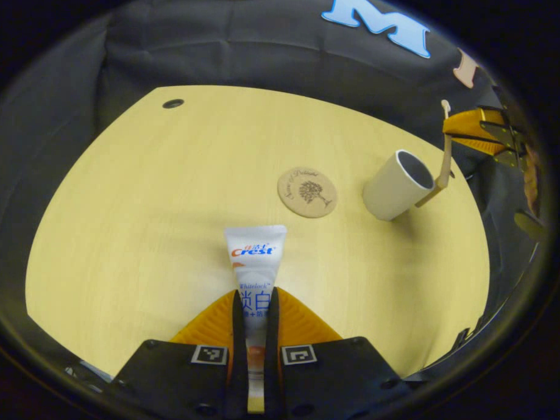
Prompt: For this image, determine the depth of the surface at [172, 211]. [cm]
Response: 24.2 cm

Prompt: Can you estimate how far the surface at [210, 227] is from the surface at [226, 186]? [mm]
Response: 79 mm

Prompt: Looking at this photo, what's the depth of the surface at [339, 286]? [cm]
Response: 23.6 cm

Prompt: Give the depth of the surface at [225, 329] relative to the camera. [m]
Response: 0.085 m

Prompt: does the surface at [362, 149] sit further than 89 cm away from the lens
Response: no

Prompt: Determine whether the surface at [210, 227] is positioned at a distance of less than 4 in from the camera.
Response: no

